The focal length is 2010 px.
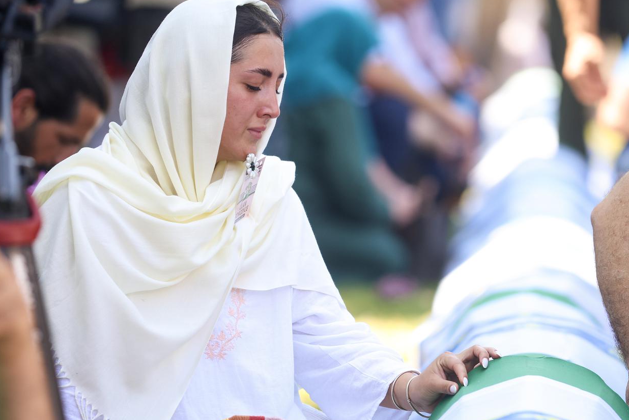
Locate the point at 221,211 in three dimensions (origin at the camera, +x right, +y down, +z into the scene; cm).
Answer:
(-21, 0, 460)

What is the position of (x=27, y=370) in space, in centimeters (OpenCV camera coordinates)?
(-38, 21, 265)

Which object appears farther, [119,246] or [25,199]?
[119,246]

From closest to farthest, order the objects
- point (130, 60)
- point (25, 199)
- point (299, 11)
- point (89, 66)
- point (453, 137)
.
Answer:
point (25, 199) → point (89, 66) → point (130, 60) → point (299, 11) → point (453, 137)

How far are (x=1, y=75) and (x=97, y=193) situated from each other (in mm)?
1166

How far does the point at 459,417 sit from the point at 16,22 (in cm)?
129

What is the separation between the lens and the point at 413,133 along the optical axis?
13.8 metres

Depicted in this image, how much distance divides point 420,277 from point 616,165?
1.76 meters

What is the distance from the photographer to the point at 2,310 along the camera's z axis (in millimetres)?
2601

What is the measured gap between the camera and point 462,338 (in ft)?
19.5

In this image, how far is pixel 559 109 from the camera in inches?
478

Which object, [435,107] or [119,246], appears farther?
[435,107]

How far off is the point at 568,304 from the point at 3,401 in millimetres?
3549

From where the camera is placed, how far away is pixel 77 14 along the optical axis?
31.6 feet

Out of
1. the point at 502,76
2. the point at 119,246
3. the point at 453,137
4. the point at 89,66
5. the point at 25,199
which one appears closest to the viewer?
the point at 25,199

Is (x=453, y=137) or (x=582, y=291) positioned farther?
(x=453, y=137)

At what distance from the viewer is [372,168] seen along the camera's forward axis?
1274 centimetres

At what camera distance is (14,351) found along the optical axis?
104 inches

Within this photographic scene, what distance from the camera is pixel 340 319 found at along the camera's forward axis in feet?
16.3

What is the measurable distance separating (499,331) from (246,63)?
1.19m

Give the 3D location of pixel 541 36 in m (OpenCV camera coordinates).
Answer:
(2.08, -1.58, 18.42)

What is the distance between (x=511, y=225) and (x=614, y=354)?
3395mm

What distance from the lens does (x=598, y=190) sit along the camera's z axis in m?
11.5
